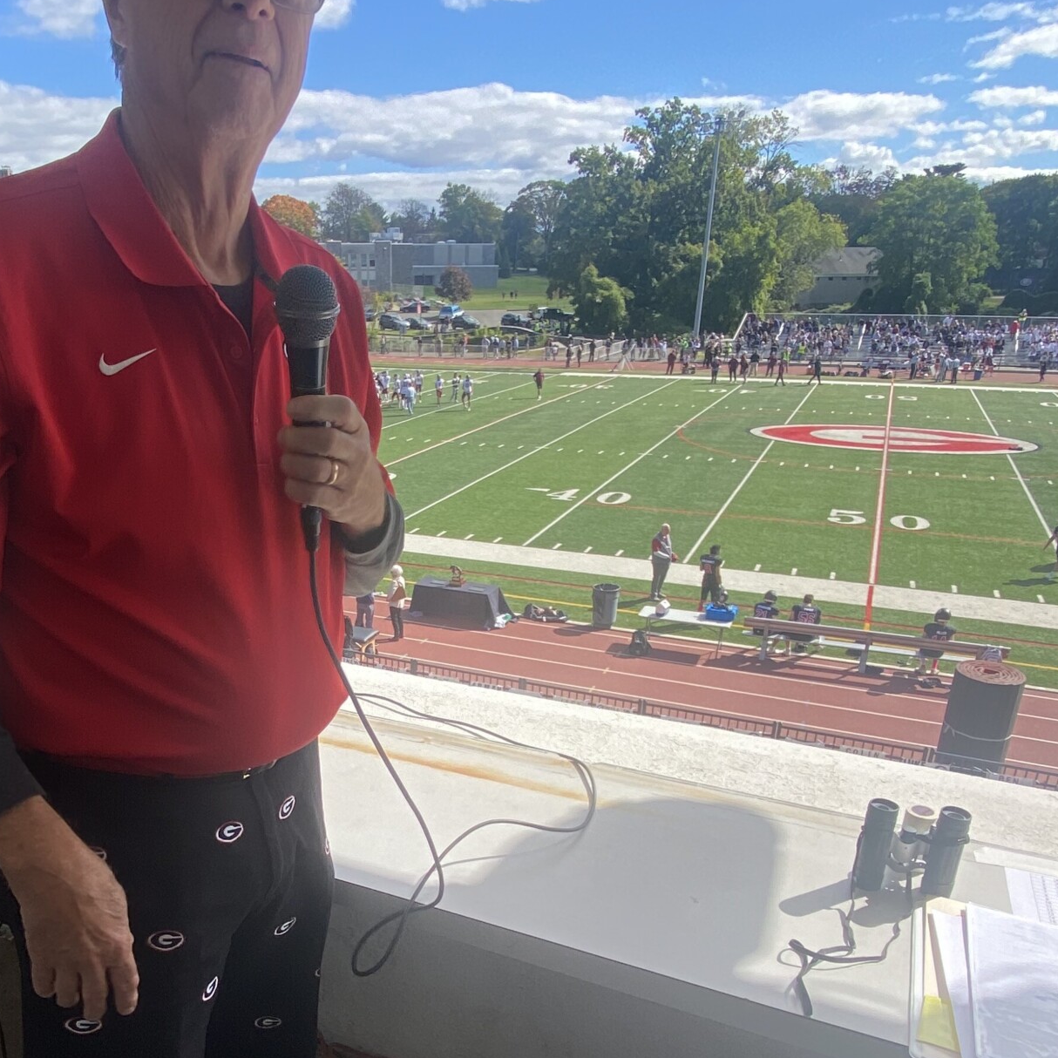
[INFO] the handheld microphone major axis length: 21.9 centimetres.
